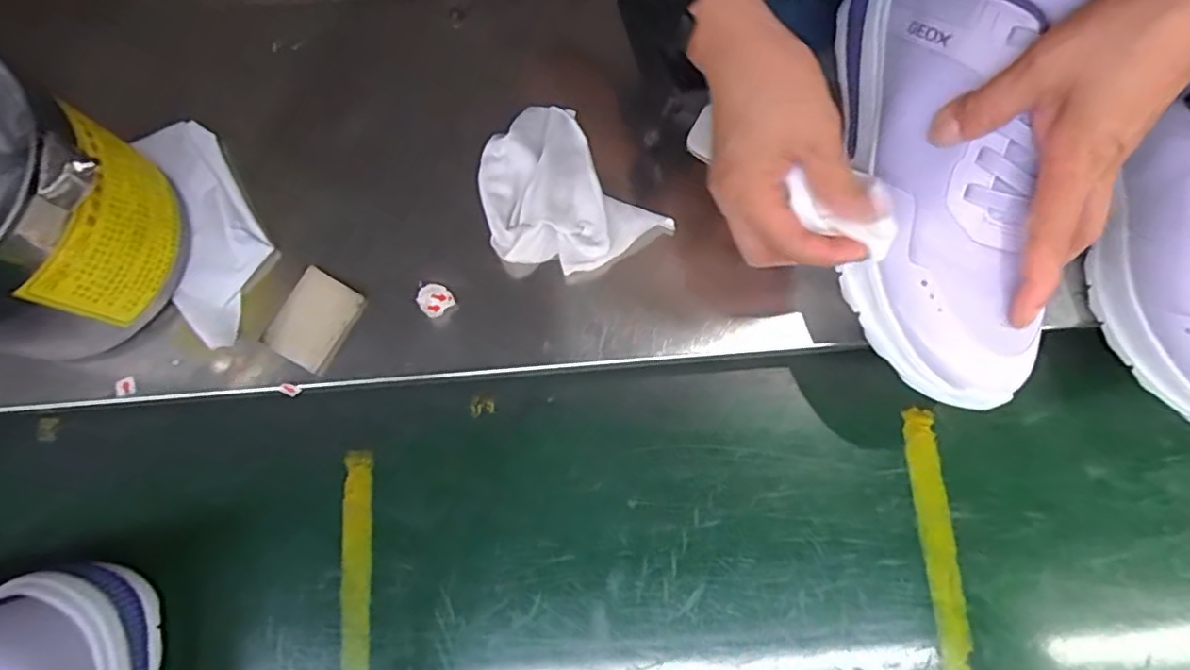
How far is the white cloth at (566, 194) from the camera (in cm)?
39.3
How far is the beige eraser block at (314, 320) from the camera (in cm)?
38.3
